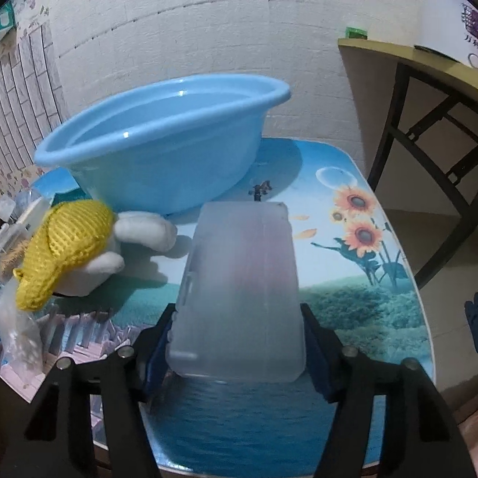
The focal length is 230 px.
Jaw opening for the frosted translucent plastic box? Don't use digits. Six centimetres
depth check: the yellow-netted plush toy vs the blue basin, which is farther The blue basin
